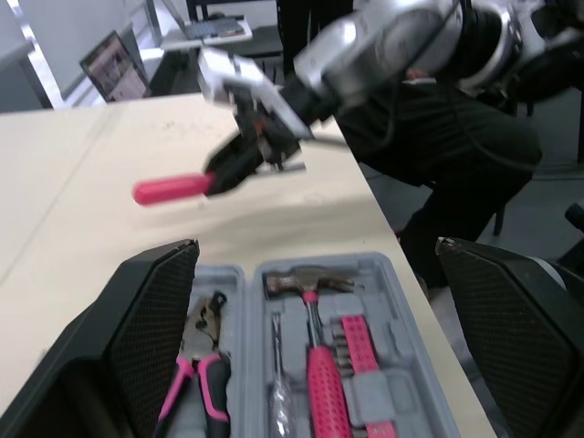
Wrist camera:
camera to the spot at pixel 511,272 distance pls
Roughly 0.070 meters.
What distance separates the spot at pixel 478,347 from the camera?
Roughly 0.084 meters.
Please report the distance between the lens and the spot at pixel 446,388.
Roughly 0.244 meters.
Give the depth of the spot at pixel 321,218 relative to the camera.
Roughly 0.398 meters.
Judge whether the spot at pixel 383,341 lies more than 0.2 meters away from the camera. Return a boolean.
True
